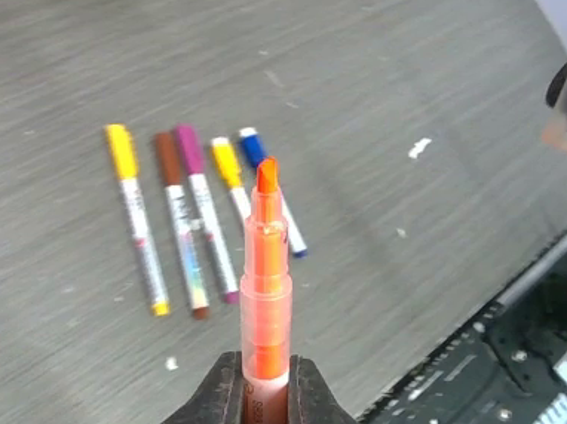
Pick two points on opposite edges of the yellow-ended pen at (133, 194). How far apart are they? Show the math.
Real size ≈ 14.1 cm
Edge pixels: (116, 125), (163, 315)
Apparent size = √((163 - 116)² + (315 - 125)²) = 196 px
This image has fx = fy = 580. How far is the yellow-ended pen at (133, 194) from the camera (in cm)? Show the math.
Distance from the camera = focal length · real size / apparent size = 580 · 14.1 / 196 = 41.7 cm
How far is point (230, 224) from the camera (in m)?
0.444
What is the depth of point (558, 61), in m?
0.655
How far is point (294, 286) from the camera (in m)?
0.455
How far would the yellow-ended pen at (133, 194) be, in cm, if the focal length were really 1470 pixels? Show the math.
Distance from the camera = focal length · real size / apparent size = 1470 · 14.1 / 196 = 105.8 cm
